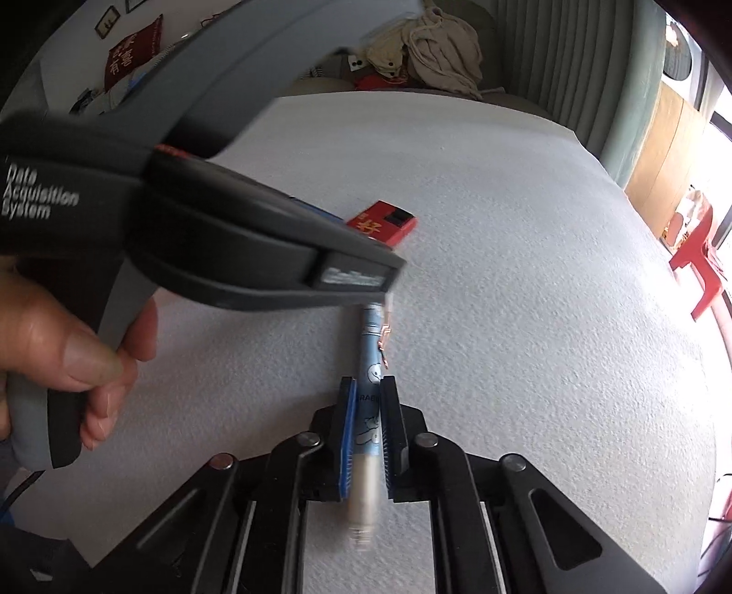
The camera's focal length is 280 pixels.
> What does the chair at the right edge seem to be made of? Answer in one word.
Plastic
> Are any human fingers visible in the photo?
Yes, at the left side.
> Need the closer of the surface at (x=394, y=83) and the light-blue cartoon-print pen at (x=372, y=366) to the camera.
light-blue cartoon-print pen at (x=372, y=366)
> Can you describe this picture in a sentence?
A black gripper is closing around a slim pen with a cartoon print on a white surface, while a hand holds a dark data acquisition device at the left.
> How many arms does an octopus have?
Eight arms
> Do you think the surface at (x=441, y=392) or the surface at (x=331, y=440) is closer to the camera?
surface at (x=331, y=440)
